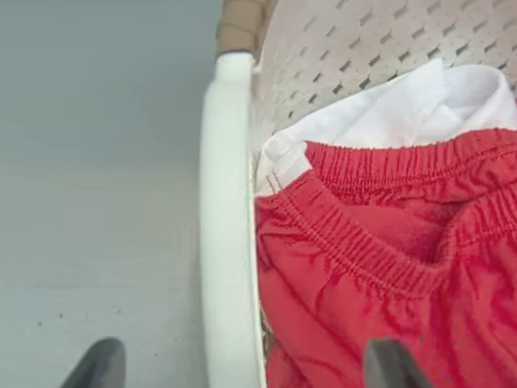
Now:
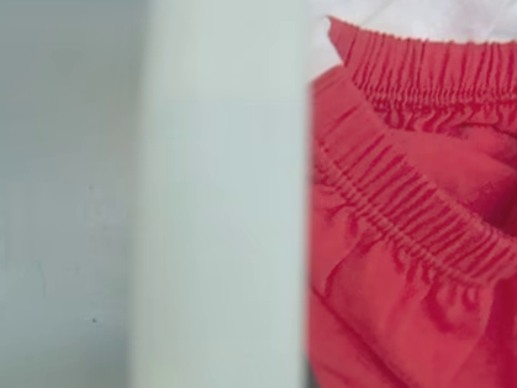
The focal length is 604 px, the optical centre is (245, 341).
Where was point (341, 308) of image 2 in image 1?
[325, 319]
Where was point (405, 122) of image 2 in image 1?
[364, 200]
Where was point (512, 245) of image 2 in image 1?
[426, 268]
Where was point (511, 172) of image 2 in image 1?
[435, 226]
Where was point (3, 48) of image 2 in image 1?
[99, 172]
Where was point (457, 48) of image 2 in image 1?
[393, 152]
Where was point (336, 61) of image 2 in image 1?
[308, 167]
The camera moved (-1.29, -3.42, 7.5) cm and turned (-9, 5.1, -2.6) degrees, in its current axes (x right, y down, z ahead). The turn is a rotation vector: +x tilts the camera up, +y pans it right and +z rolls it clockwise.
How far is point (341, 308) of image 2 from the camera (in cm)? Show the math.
Match in image 1: (325, 319)
Lens distortion: small
Corrected for the turn = (325, 319) rotated by (9, -5.1, 2.6) degrees = (275, 226)
Parallax in y = 226 - 308 = -82 px
Pixels from centre = 226 - 341 = -115 px
Depth = (focal length × move down - pixels from centre × move ahead) / parallax = (604 × (-3.42) - (-115) × 7.5) / (-82) = (-2065.68 - (-862.5)) / (-82) = -1203.18 / (-82) = 14.7 cm
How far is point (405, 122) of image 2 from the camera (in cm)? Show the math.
Match in image 1: (364, 200)
Lens distortion: small
Corrected for the turn = (364, 200) rotated by (9, -5.1, 2.6) degrees = (322, 103)
Parallax in x = 322 - 405 = -83 px
Pixels from centre = 322 - 245 = 77 px
Depth = (focal length × move right - pixels from centre × move ahead) / parallax = (604 × (-1.29) - 77 × 7.5) / (-83) = (-779.16 - 577.5) / (-83) = -1356.66 / (-83) = 16.3 cm
